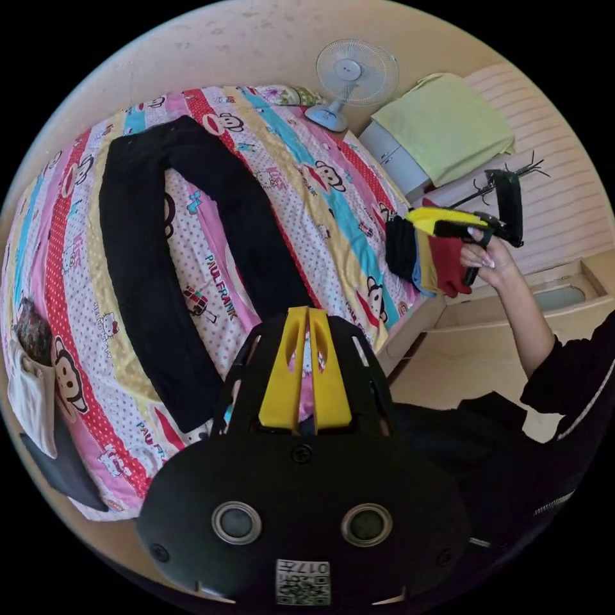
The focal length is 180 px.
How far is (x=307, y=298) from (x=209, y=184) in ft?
1.60

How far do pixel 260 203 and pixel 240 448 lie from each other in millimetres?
615

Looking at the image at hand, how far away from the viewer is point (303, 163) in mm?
639

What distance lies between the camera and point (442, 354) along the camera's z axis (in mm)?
1378

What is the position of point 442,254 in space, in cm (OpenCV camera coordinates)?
(51.5, -22.9, 56.6)

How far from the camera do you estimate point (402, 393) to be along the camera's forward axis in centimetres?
130.6

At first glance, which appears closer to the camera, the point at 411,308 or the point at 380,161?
the point at 411,308

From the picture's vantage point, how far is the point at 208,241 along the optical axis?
43.8 centimetres

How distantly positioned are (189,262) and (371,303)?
602 mm

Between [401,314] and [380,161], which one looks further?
[380,161]

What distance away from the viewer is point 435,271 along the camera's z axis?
1.998 ft

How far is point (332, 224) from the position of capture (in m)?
0.64

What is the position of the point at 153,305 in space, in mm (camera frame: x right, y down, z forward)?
(-362, -20, 327)

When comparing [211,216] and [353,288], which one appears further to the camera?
[353,288]

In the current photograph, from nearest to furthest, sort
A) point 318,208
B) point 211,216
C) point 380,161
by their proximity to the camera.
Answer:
point 211,216 < point 318,208 < point 380,161

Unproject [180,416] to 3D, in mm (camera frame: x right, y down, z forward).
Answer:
(-292, 232, 310)

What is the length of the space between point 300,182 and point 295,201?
11.4 cm

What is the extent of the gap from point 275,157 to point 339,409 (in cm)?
86.3

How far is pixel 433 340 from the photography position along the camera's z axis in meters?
1.63

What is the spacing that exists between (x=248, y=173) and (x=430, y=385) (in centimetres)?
171.8

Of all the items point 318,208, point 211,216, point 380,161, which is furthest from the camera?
point 380,161

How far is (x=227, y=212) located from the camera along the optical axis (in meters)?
0.45

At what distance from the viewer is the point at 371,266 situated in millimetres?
690
